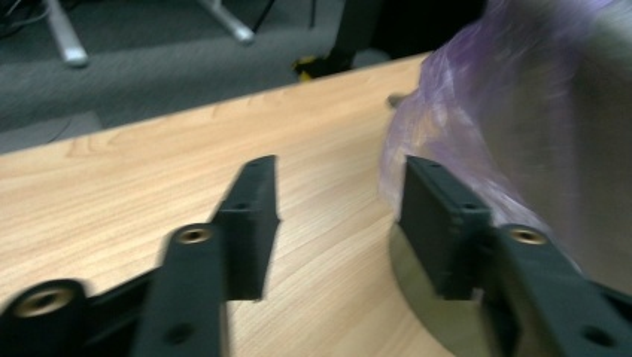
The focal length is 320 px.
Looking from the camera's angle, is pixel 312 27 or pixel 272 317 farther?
pixel 312 27

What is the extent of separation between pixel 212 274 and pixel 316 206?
21.5 cm

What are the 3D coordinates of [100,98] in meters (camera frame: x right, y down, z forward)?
(-0.798, -0.296, 1.189)

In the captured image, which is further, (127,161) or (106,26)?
(106,26)

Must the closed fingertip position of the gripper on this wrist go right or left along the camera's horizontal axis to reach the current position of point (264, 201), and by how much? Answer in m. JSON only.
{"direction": "left", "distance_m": 0.024}

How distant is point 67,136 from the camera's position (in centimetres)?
104.7

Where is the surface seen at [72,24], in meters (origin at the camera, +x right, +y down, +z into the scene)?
(-1.088, -0.689, 1.431)

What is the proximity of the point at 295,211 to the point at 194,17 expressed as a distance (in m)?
1.845

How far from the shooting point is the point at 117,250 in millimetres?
210

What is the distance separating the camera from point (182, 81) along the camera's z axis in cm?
137.0

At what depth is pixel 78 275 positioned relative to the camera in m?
0.195

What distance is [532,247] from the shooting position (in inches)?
2.61

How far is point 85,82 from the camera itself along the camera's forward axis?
48.02 inches

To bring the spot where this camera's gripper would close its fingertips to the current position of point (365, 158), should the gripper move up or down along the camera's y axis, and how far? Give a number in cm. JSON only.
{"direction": "up", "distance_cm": 2.8}

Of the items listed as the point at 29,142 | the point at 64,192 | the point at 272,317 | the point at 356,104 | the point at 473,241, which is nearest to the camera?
the point at 473,241

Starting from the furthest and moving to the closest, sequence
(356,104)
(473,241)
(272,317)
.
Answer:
1. (356,104)
2. (272,317)
3. (473,241)

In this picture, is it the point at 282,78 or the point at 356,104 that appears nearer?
the point at 356,104

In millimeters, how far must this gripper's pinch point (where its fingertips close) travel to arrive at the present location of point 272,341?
130

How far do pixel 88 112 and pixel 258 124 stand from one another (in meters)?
1.114

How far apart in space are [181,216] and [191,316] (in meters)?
0.203

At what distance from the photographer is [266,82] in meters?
1.512

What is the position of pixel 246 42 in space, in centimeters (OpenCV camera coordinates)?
(-36.3, -71.4, 168.6)

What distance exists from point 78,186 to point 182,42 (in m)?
1.560

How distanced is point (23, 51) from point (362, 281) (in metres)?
1.644

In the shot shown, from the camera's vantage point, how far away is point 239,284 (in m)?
0.083

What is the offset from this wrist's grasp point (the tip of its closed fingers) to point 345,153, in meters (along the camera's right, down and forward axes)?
(0.020, -0.032, 0.215)

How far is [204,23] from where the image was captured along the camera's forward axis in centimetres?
172.9
